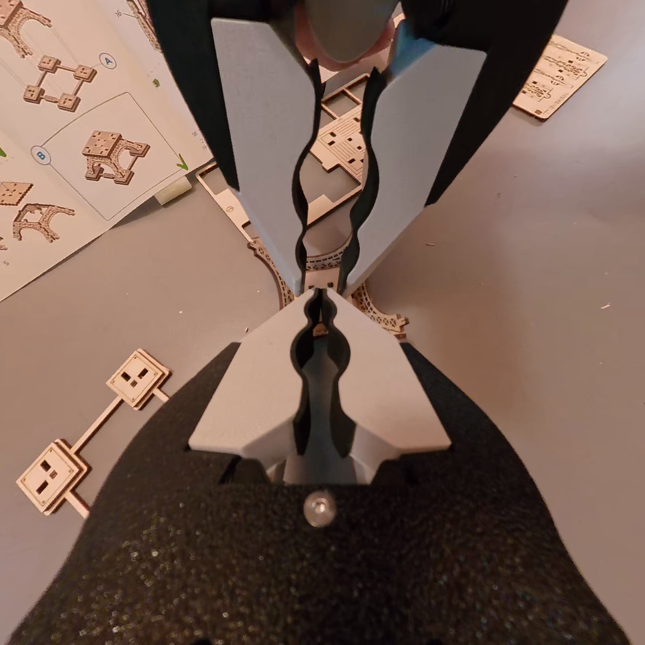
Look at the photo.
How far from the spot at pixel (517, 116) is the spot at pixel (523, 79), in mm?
Approximately 189 millimetres.
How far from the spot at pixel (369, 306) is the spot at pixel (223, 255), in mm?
Approximately 101 millimetres.
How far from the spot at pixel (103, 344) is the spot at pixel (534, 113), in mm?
Approximately 335 millimetres.
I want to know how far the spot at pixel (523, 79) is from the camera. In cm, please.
It's roughly 6.9 centimetres from the lens.
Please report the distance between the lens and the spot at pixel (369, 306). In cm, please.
15.0 centimetres from the camera.
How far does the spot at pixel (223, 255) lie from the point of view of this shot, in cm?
Roughly 17.7 centimetres from the viewpoint.
